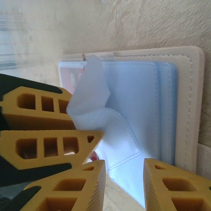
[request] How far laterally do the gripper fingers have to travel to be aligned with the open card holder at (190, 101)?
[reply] To line the gripper up with the open card holder at (190, 101), it needs to move 2.9 centimetres to the right.
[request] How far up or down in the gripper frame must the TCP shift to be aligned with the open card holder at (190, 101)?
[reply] In the tool frame, the up-or-down offset from the tool line to the open card holder at (190, 101) is 4.0 centimetres up.
